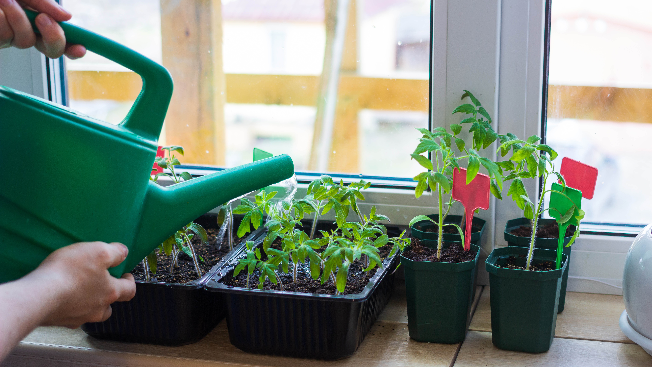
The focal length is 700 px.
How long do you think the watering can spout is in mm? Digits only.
185
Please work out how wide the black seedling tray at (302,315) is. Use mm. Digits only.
147
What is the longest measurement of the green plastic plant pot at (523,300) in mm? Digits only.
99
